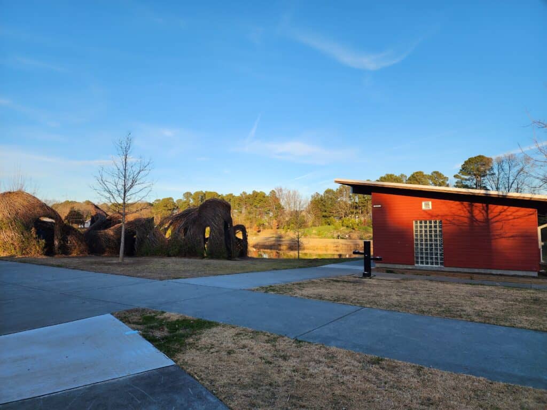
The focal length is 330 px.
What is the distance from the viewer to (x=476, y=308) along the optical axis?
6590 mm

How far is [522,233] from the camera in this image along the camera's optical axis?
1220 cm

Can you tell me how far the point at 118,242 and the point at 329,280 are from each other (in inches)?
571

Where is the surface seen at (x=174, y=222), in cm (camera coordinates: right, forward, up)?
(-612, 2048, -111)

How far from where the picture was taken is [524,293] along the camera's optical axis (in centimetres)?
866

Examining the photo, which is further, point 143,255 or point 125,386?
point 143,255

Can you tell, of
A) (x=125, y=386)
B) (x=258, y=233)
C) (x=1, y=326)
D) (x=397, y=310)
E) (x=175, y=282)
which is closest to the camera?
(x=125, y=386)

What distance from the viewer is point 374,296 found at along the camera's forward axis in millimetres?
7895

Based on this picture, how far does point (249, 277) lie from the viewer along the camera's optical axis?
1076cm

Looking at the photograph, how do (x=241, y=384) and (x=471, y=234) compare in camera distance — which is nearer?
(x=241, y=384)

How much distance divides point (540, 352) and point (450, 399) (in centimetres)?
217

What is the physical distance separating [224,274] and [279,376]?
8283 millimetres

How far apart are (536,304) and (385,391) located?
6.26 m

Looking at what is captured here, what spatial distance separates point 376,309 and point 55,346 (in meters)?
5.25

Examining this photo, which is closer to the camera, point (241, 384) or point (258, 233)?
point (241, 384)

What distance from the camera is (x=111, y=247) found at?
2005cm

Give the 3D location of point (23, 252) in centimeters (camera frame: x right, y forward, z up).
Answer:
(-1263, 1669, -239)

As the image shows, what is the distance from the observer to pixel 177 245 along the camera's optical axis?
752 inches

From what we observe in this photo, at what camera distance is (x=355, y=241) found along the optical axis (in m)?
40.4

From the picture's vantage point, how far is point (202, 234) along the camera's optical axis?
18781 millimetres

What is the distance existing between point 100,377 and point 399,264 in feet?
45.0

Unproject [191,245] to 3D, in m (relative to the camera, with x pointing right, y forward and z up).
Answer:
(-4.69, 18.86, -2.34)

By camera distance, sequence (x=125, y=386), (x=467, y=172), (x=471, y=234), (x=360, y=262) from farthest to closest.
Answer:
(x=467, y=172), (x=360, y=262), (x=471, y=234), (x=125, y=386)
